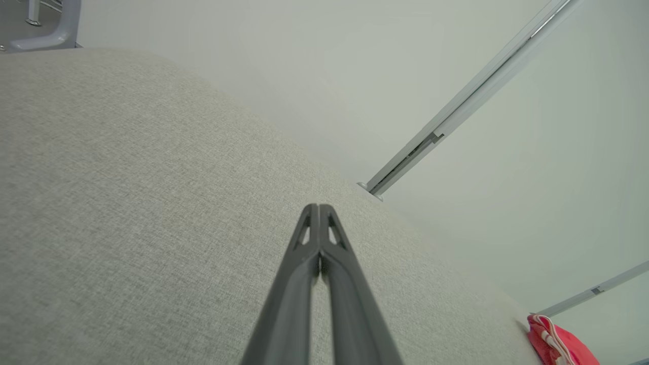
sensor-to-surface at (265, 149) distance:
33.4 cm.
camera depth of the surface at (576, 260):
89.8 cm.
the surface at (111, 171)/the surface at (145, 278) closer to camera:
The surface at (145, 278).
est. distance the surface at (265, 149) to the surface at (576, 260):
122.3 cm.
the surface at (56, 271)–the surface at (145, 278) distance:
4.2 cm.
the surface at (539, 350) depth from viewpoint:
42.2 cm.
